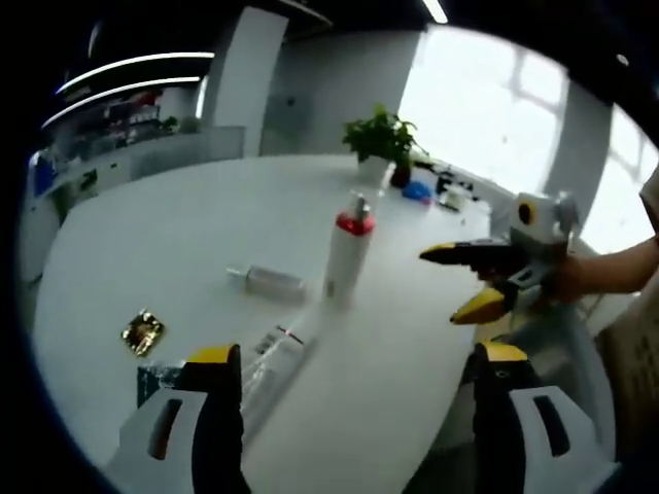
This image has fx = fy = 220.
Camera distance of point (x=218, y=309)? Tell me briefly. Answer: The z-distance from the camera to point (x=218, y=309) is 0.247 m.
Measure how far point (x=176, y=269) and point (x=218, y=309) are from each other. Tell me briefly. Answer: Taking depth into account, point (x=176, y=269) and point (x=218, y=309) are 0.126 m apart.
Compute the depth of point (x=418, y=71) in camera coordinates. Tell me briefly. Answer: Seen from the camera, point (x=418, y=71) lies at a depth of 1.665 m.
From where this photo was taken, how far away is point (x=339, y=135)? Tell me briefly. Answer: Point (x=339, y=135) sits 2.447 m from the camera.
